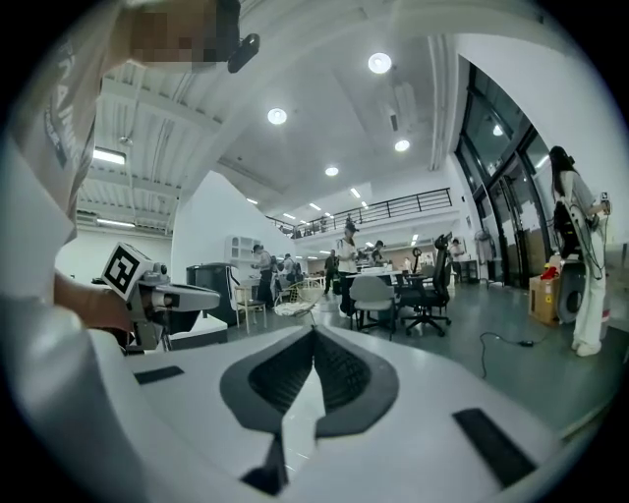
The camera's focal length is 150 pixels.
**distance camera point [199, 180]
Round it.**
Approximately 183 centimetres.

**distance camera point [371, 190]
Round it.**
Approximately 623 centimetres.

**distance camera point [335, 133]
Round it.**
Approximately 433 centimetres.

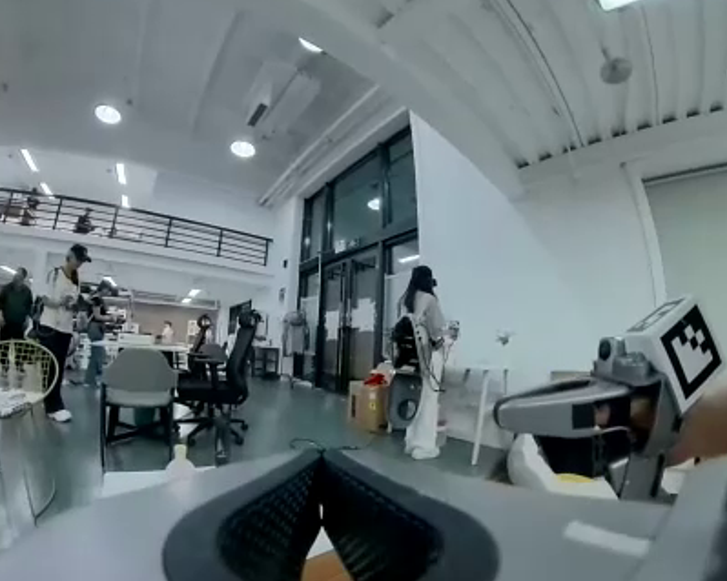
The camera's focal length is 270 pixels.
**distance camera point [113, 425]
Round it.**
Approximately 135 centimetres.

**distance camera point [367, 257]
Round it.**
Approximately 478 centimetres.

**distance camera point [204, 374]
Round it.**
Approximately 227 centimetres.

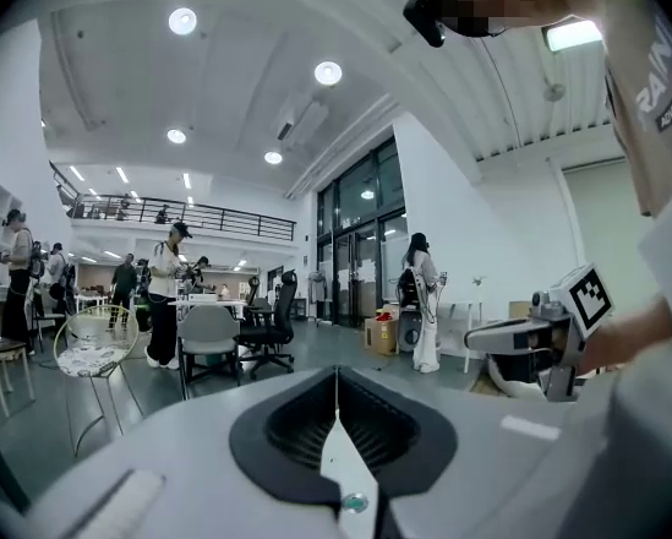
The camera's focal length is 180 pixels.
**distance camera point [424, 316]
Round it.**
Approximately 195 centimetres.

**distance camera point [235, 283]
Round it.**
Approximately 687 centimetres.

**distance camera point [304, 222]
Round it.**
Approximately 622 centimetres.

